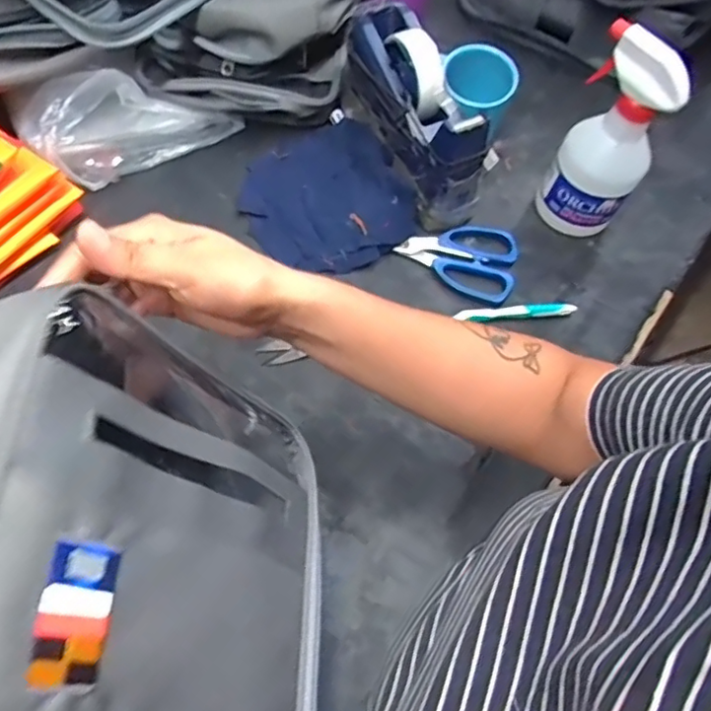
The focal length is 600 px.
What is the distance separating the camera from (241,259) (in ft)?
1.016

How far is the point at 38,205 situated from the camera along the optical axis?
1.708ft

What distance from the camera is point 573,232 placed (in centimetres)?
60.9

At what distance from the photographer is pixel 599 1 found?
2.088ft

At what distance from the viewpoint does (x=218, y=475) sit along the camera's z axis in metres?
0.309

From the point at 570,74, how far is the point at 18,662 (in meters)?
0.764

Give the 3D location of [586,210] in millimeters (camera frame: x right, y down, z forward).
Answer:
(220, -139, 577)

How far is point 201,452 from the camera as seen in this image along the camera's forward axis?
11.98 inches

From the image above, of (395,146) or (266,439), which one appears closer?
(266,439)

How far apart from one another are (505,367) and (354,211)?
0.879 ft

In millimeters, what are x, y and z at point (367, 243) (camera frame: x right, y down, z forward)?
(11, -108, 573)

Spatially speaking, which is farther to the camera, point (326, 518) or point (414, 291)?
point (414, 291)

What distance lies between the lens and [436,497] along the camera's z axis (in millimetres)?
488

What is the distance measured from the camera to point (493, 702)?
0.825 feet

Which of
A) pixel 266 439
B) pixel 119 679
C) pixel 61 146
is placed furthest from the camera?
pixel 61 146

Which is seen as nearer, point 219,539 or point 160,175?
point 219,539

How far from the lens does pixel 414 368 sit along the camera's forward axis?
37.0cm

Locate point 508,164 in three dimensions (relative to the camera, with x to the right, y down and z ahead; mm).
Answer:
(165, -207, 649)

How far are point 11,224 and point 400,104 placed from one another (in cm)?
36.4

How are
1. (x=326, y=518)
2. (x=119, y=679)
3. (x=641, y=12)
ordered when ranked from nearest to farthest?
(x=119, y=679), (x=326, y=518), (x=641, y=12)

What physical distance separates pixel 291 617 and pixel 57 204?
0.418 m

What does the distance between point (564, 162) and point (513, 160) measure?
10.5 centimetres

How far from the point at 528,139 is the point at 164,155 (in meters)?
0.390
